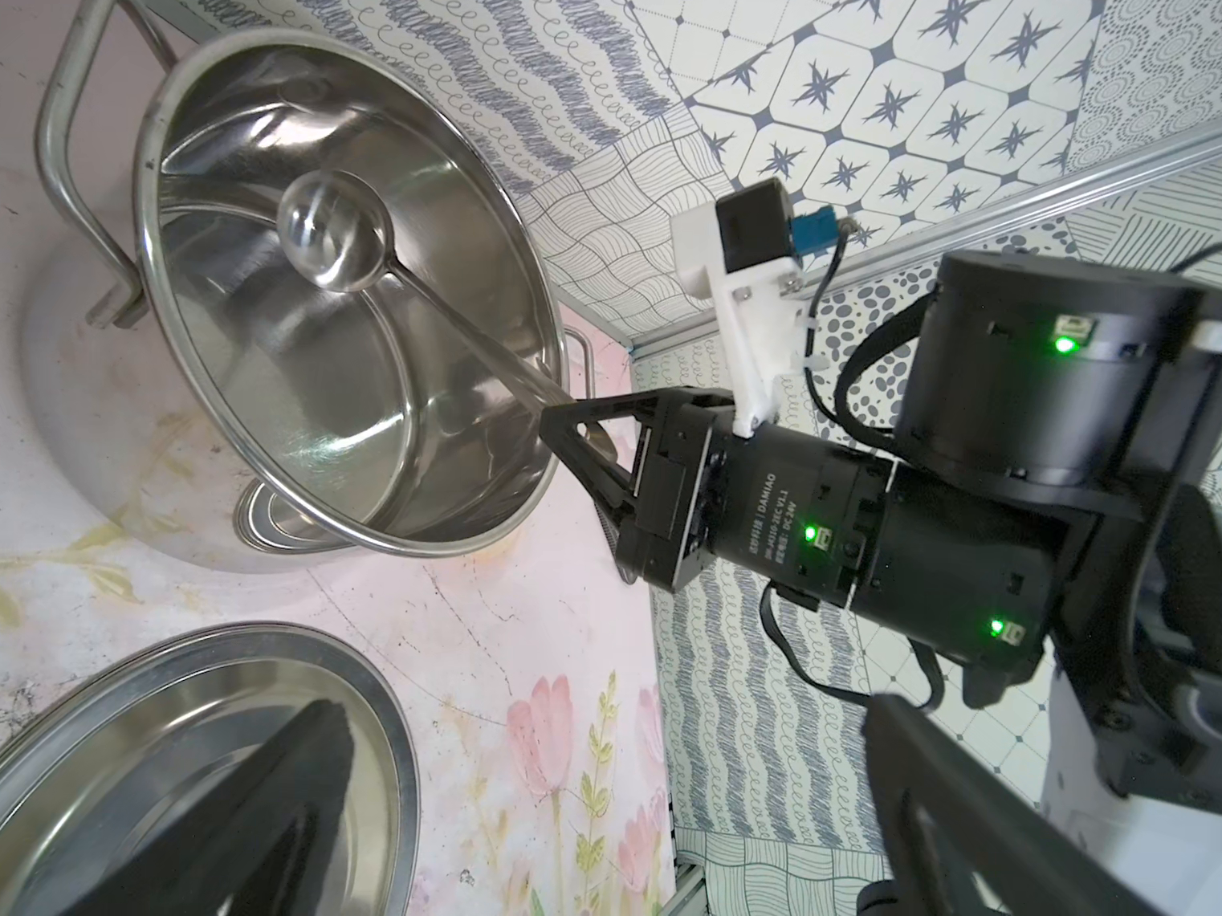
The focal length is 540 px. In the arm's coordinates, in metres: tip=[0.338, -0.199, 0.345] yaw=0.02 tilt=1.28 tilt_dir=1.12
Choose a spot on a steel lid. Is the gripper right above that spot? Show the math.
Steel lid: at (136, 743)
Spot straight below the gripper: (25, 761)
Error right in the picture ≈ 0.039 m
Error up in the picture ≈ 0.007 m
Picture right, in the arm's axes = (cos(yaw), sin(yaw)) = (cos(0.02), sin(0.02)) = (1.000, 0.020)
Picture up, in the arm's axes = (-sin(yaw), cos(yaw)) = (-0.020, 1.000)
Move = error right · picture right + error up · picture up = 0.039 · (1.000, 0.020) + 0.007 · (-0.020, 1.000) = (0.039, 0.008) m
Target = tip + move = (0.338, -0.199) + (0.039, 0.008) = (0.377, -0.191) m
Length of the move = √(0.039² + 0.008²) = 0.040 m
Lined up (within 0.02 m)? 0.040 ≥ 0.02, so no
